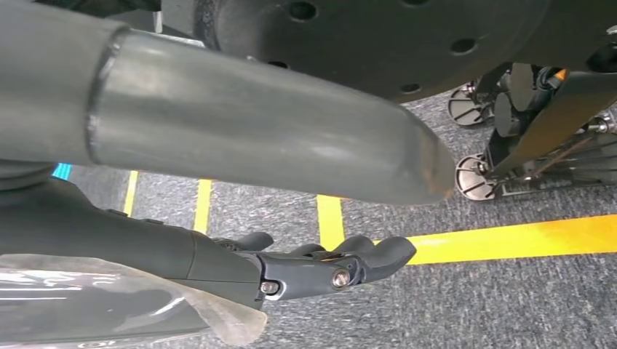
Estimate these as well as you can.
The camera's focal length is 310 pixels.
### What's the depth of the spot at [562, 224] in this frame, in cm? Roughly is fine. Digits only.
33

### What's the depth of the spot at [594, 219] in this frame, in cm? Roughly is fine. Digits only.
32

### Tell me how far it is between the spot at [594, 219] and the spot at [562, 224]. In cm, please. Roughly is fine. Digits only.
3

